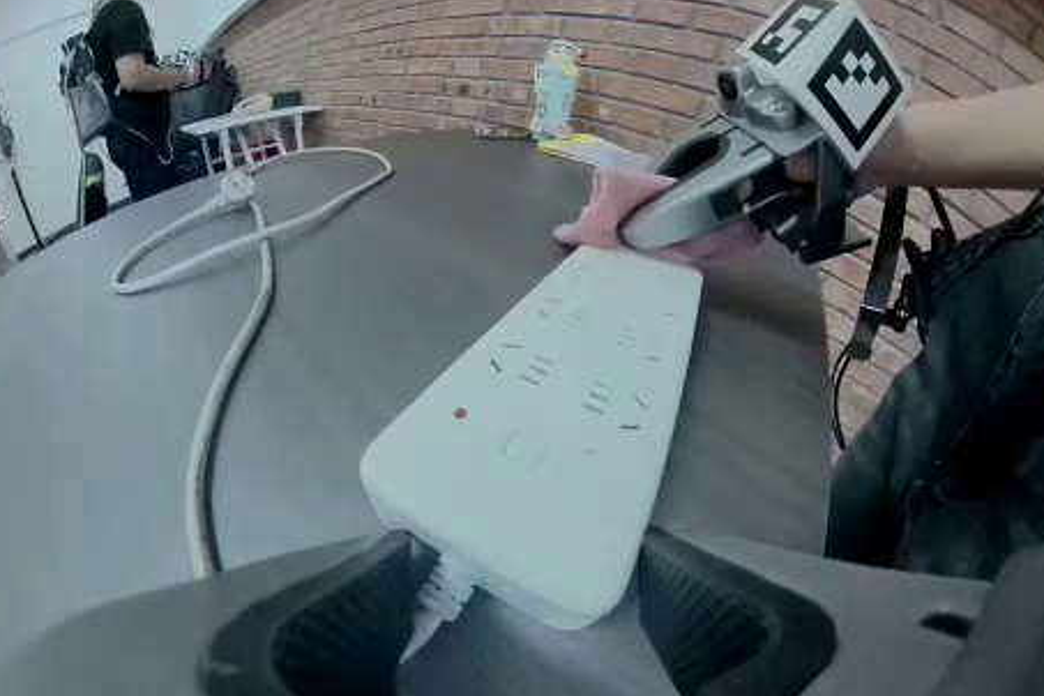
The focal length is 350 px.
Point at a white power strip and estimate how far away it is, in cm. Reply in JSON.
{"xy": [561, 386], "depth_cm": 12.8}
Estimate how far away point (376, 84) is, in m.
1.07
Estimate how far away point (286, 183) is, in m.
0.37
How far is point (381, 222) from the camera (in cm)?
29.1
